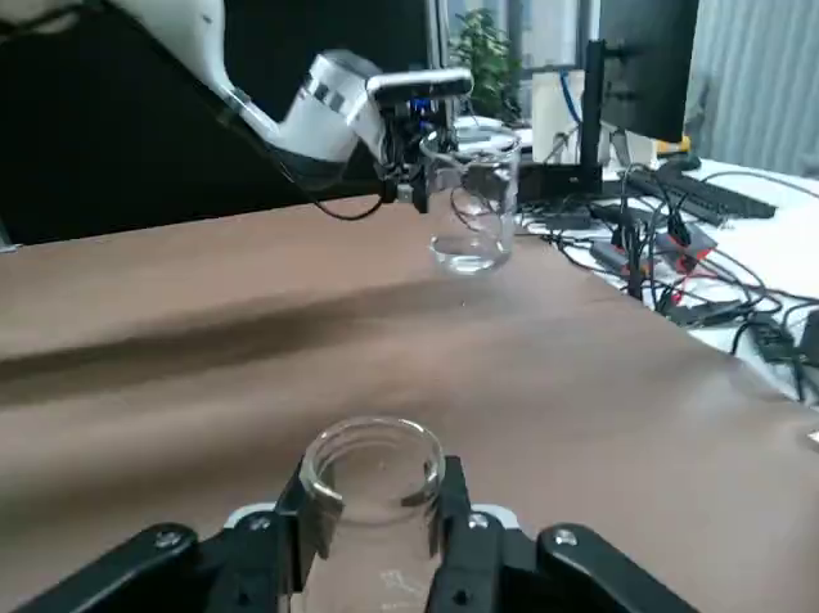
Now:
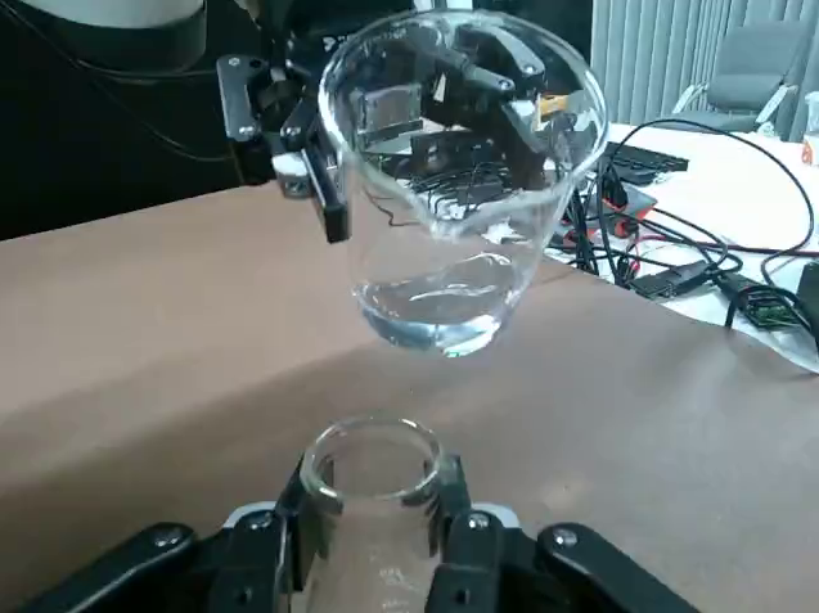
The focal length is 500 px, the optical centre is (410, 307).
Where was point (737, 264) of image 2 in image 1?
[776, 306]
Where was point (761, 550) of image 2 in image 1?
[672, 497]
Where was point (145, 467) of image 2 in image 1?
[273, 384]
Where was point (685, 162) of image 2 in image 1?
[774, 209]
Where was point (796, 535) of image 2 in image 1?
[702, 493]
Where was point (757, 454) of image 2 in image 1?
[705, 443]
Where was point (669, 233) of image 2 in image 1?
[723, 273]
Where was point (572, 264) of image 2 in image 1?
[624, 289]
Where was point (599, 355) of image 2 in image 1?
[613, 360]
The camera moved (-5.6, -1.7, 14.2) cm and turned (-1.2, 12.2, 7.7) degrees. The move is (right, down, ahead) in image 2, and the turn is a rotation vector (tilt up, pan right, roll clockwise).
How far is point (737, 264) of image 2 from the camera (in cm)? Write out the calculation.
Match in image 1: (776, 306)
Lens distortion: small
Without the rotation = (776, 306) rotated by (1.2, -12.2, -7.7) degrees = (630, 259)
Parallax in x = 630 - 737 = -107 px
Pixels from centre = 630 - 410 = 220 px
Depth = (focal length * move right - pixels from centre * move ahead) / parallax = (500 * (-5.6) - 220 * 14.2) / (-107) = (-2800 - 3124) / (-107) = -5924 / (-107) = 55.4 cm
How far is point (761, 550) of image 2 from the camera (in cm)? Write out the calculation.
Match in image 1: (672, 497)
Lens distortion: small
Without the rotation = (672, 497) rotated by (1.2, -12.2, -7.7) degrees = (567, 443)
Parallax in x = 567 - 761 = -194 px
Pixels from centre = 567 - 410 = 157 px
Depth = (focal length * move right - pixels from centre * move ahead) / parallax = (500 * (-5.6) - 157 * 14.2) / (-194) = (-2800 - 2229.4) / (-194) = -5029.4 / (-194) = 25.9 cm
